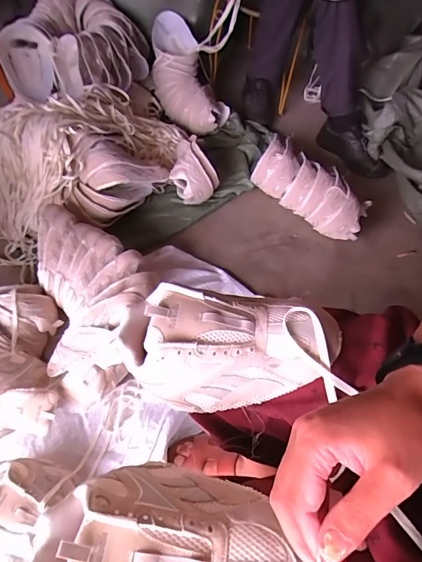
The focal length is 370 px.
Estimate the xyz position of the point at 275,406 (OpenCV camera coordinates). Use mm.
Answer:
(69, 134, 397)

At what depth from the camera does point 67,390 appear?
75.2cm

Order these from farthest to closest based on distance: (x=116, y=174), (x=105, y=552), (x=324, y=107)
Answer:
(x=324, y=107) > (x=116, y=174) > (x=105, y=552)

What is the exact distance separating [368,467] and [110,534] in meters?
0.211

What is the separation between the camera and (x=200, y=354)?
380 mm

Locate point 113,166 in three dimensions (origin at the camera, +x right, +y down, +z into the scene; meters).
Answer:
(-0.262, -0.306, 1.011)

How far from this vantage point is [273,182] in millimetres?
1190

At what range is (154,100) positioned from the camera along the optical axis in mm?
1399

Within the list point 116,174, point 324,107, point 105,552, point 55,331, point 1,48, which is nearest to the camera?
point 105,552

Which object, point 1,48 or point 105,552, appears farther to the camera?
point 1,48

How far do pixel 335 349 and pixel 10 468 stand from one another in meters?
0.636

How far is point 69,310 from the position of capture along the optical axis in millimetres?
842

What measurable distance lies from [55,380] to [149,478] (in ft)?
1.603

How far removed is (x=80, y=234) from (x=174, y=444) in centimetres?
53.9

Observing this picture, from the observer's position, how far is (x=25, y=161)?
952mm

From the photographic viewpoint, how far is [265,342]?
0.395 meters

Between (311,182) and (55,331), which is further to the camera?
(311,182)

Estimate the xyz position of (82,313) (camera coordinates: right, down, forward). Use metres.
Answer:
(-0.276, 0.070, 0.801)

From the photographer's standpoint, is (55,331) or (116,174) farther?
(116,174)

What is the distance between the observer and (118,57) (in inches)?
48.28

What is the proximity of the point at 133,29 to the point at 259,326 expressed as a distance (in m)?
1.359

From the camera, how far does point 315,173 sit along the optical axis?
1.118 m

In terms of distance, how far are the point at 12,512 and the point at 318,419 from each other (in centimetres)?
64.2
